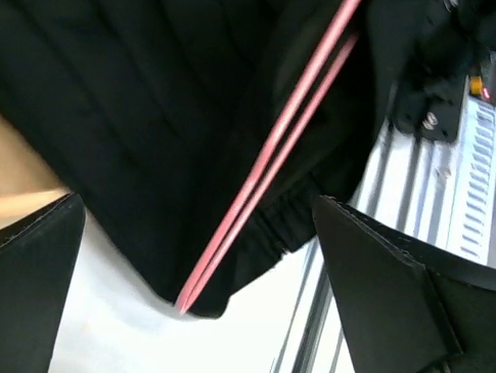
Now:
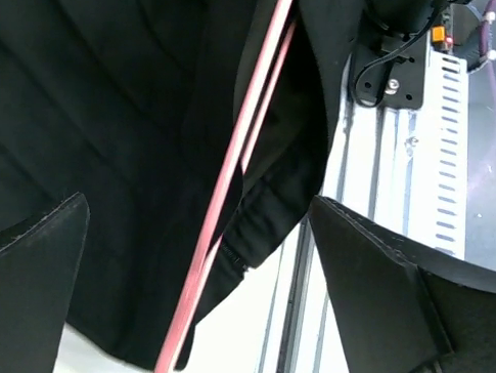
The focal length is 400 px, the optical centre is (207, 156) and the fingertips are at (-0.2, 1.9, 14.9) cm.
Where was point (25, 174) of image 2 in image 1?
[113, 132]
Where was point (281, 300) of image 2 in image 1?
[310, 287]
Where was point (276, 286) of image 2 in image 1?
[307, 275]
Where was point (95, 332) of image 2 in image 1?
[152, 273]
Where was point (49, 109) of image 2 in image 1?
[140, 84]
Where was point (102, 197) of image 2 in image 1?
[170, 163]
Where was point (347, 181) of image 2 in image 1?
[380, 201]
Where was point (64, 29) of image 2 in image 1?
[161, 24]
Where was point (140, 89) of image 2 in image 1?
[214, 82]
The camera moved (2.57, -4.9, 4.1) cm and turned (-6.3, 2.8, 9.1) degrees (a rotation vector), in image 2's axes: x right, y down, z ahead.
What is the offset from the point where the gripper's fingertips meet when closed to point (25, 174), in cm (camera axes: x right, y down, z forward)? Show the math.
In image 1: (113, 132)
Lens distortion: small
With the camera's turn undone = (113, 132) rotated by (6.3, -2.8, -9.1) degrees = (85, 104)
Shift in y = 104 - 174 = -70 px
Pixels from centre = 104 - 156 = -52 px
Depth = (focal length * move down - pixels from centre * move ahead) / shift = (400 * (-4.9) - (-52) * 4.1) / (-70) = (-1960 - (-213.2)) / (-70) = -1746.8 / (-70) = 25.0 cm
Right of the camera = (x - centre x) * depth / focal length = (25 - 207) * 25.0 / 400 = -11.4 cm
Down from the camera = (y - centre y) * depth / focal length = (174 - 156) * 25.0 / 400 = 1.1 cm
Offset = (right, down, depth) - fingertips = (-11.4, 1.1, 25.0) - (-0.2, 1.9, 14.9) = (-11.2, -0.8, 10.1) cm
Between the fingers? no
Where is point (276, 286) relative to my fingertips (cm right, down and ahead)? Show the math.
In image 1: (307, 275)
Lens distortion: small
With the camera's turn undone = (307, 275) rotated by (6.3, -2.8, -9.1) degrees = (298, 213)
Shift in y = 213 - 286 = -73 px
Pixels from centre = 213 - 156 = 57 px
Depth = (focal length * move down - pixels from centre * move ahead) / shift = (400 * (-4.9) - 57 * 4.1) / (-73) = (-1960 - 233.7) / (-73) = -2193.7 / (-73) = 30.1 cm
Right of the camera = (x - centre x) * depth / focal length = (276 - 207) * 30.1 / 400 = 5.2 cm
Down from the camera = (y - centre y) * depth / focal length = (286 - 156) * 30.1 / 400 = 9.8 cm
Offset = (right, down, depth) - fingertips = (5.2, 9.8, 30.1) - (-0.2, 1.9, 14.9) = (5.4, 7.9, 15.2) cm
Between the fingers? no
